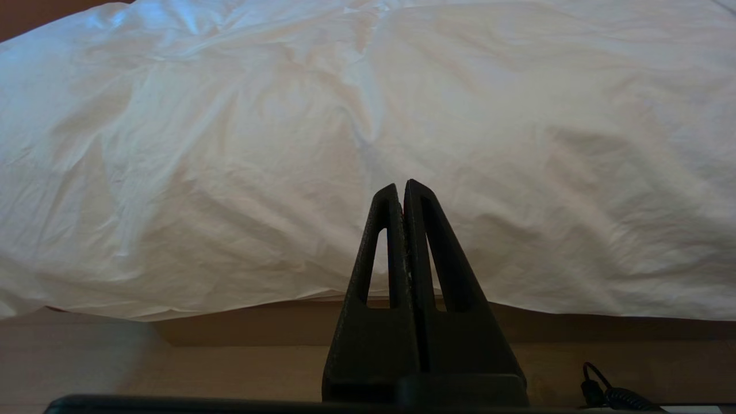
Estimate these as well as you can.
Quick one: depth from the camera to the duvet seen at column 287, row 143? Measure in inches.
16.4 inches from the camera.
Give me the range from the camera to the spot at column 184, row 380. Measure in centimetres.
Close to 83.2 centimetres.
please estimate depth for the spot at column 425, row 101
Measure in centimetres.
The spot at column 425, row 101 sits about 41.3 centimetres away.
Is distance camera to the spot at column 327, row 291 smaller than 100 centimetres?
yes
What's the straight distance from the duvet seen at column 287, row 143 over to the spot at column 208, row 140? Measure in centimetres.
roughly 9.1 centimetres
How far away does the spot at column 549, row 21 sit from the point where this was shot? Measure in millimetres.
It's 542 millimetres away.
